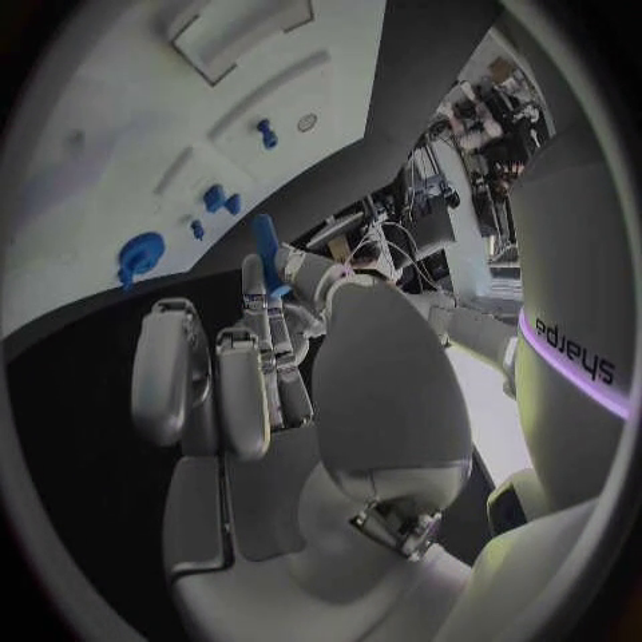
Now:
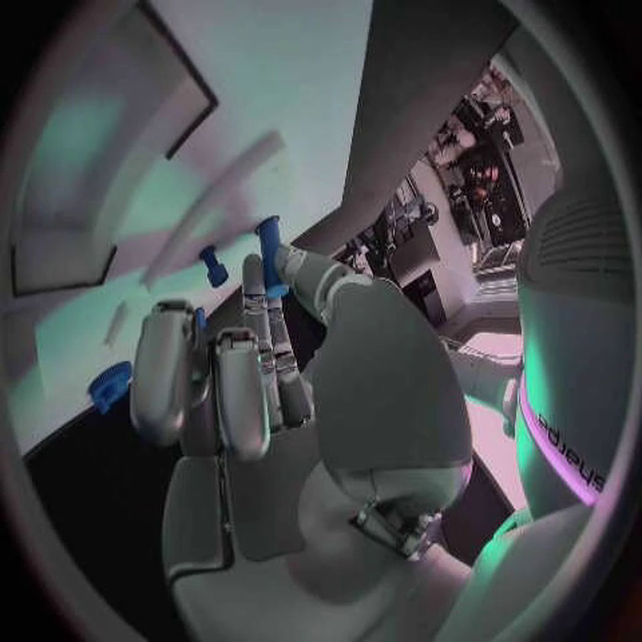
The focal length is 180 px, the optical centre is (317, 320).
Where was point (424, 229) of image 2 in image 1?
[443, 208]
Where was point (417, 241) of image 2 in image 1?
[435, 218]
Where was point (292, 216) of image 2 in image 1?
[324, 130]
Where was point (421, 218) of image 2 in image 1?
[441, 196]
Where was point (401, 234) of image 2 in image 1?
[419, 209]
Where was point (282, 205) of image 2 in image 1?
[320, 115]
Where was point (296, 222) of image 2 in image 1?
[326, 140]
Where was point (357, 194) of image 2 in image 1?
[378, 136]
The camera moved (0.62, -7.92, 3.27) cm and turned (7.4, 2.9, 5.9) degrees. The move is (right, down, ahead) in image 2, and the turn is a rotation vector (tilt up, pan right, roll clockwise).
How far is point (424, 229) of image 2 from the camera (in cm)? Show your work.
Match in image 1: (443, 208)
Lens distortion: too large to triangulate
Depth ≈ 123.6 cm
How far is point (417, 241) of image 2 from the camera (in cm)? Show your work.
Match in image 1: (435, 218)
Lens distortion: too large to triangulate
Depth ≈ 127.7 cm
